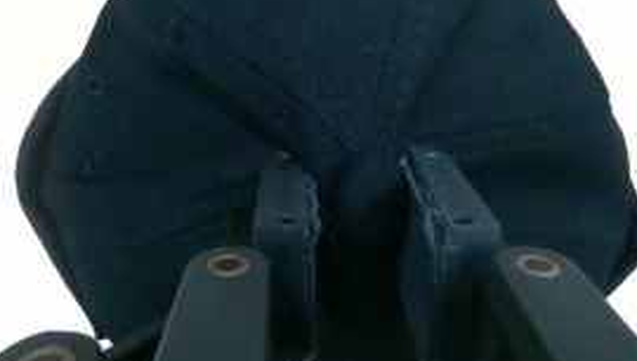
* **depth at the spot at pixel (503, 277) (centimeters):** 7.1
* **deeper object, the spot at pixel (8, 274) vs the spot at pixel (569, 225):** spot at pixel (8, 274)
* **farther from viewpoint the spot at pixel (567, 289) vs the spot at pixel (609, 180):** spot at pixel (609, 180)
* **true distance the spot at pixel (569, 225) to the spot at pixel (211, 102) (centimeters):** 9.4
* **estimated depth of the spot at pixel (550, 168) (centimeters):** 12.7
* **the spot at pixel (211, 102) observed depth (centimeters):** 11.2
